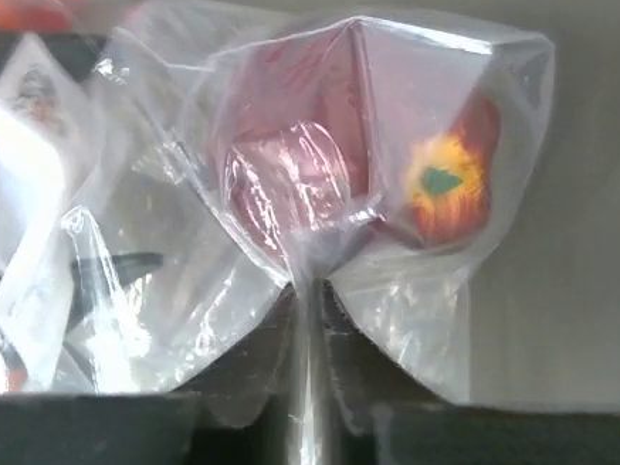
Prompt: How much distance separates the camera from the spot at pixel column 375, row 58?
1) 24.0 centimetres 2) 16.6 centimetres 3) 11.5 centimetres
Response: 2)

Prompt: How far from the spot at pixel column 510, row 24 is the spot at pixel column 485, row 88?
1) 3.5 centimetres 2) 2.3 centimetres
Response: 2)

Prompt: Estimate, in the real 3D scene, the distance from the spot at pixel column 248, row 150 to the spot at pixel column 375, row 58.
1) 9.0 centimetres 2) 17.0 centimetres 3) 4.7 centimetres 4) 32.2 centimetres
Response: 3)

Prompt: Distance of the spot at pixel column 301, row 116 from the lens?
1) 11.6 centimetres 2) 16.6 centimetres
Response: 2)

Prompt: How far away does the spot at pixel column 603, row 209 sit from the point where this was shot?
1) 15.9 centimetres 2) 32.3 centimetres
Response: 1)

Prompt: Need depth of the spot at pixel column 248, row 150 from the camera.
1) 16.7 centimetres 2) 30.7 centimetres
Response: 1)

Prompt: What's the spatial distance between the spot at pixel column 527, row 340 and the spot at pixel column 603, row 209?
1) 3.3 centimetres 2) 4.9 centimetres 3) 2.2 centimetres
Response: 2)

